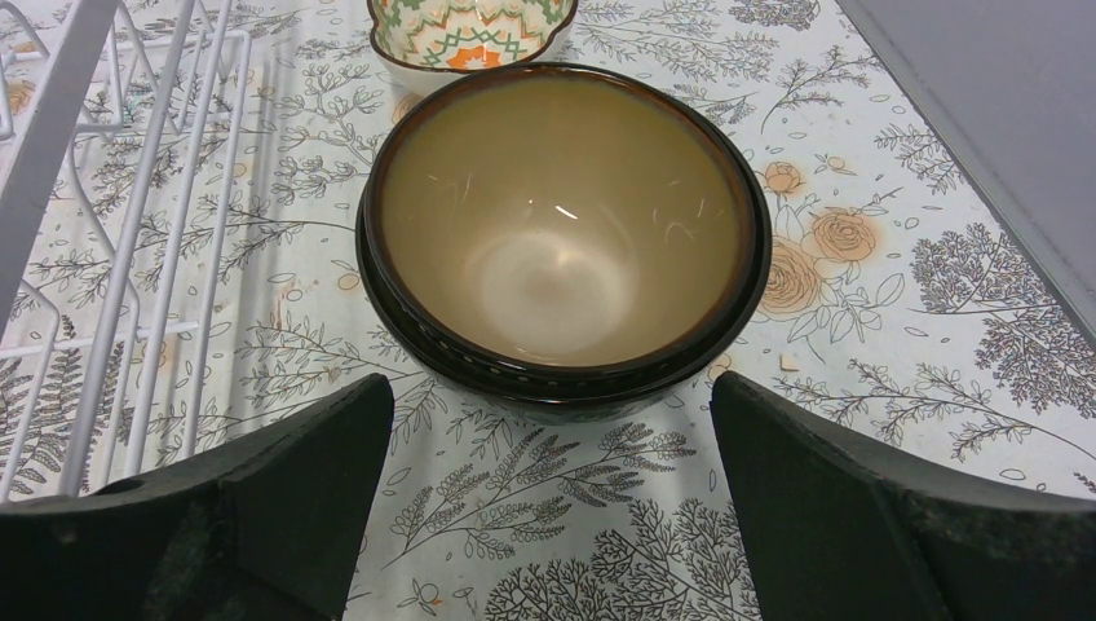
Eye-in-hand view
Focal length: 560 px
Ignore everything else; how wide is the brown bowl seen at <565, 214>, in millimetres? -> 117 millimetres
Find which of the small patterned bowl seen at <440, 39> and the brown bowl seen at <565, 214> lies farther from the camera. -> The small patterned bowl
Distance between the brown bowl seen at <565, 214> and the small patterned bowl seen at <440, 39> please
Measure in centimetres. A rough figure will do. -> 15 centimetres
